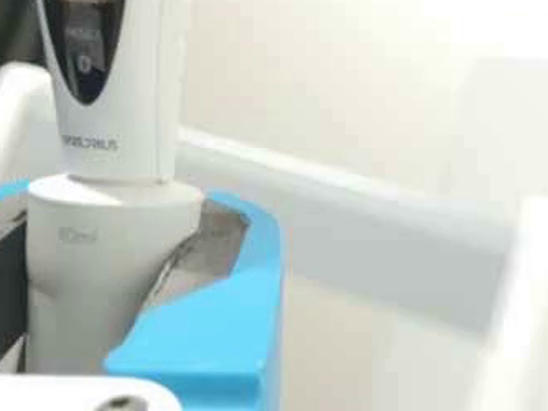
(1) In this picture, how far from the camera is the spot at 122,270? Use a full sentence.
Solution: The camera is separated from the spot at 122,270 by 11.3 centimeters.
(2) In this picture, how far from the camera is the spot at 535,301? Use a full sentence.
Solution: The camera is separated from the spot at 535,301 by 28.2 centimeters.
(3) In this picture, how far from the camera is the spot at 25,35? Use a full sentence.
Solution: The camera is separated from the spot at 25,35 by 118.9 centimeters.
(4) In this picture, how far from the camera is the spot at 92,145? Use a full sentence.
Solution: The camera is separated from the spot at 92,145 by 11.3 centimeters.
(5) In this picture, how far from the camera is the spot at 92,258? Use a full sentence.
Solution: The camera is separated from the spot at 92,258 by 11.2 centimeters.
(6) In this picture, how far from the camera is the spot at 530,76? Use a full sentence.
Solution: The camera is separated from the spot at 530,76 by 45.3 centimeters.
